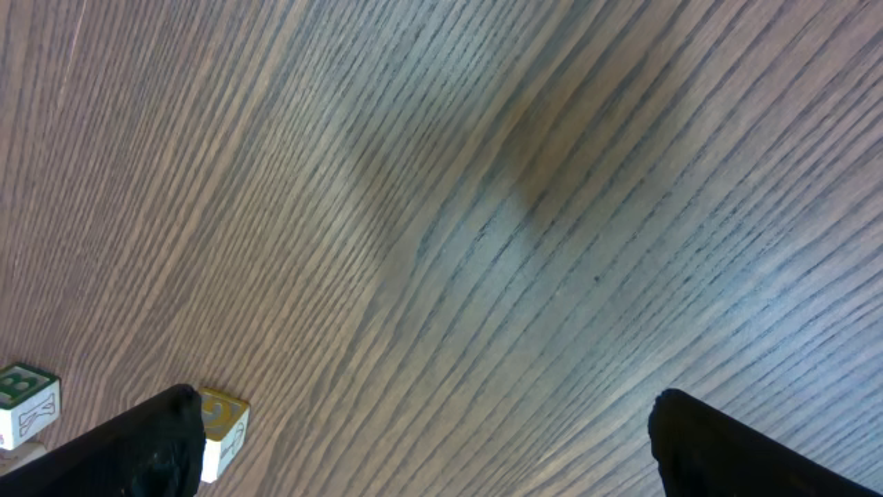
If the gripper were to line up with the block at <29, 385>, would it shift left or right? Answer: Left
how far forward must the claw go to be level with the block at <29, 385>
A rough figure will do. Write numbers in words. Answer: Thirteen centimetres
